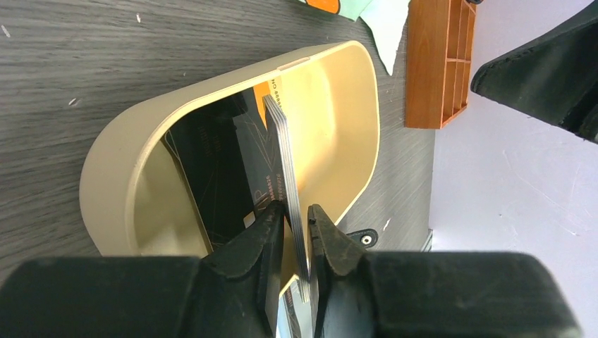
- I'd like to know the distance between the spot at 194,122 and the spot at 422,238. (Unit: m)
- Straight line: 0.604 meters.
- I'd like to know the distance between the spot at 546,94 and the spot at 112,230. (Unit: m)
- Straight line: 0.202 meters.
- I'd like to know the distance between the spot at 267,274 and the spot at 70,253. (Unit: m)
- Straight line: 0.081 meters.
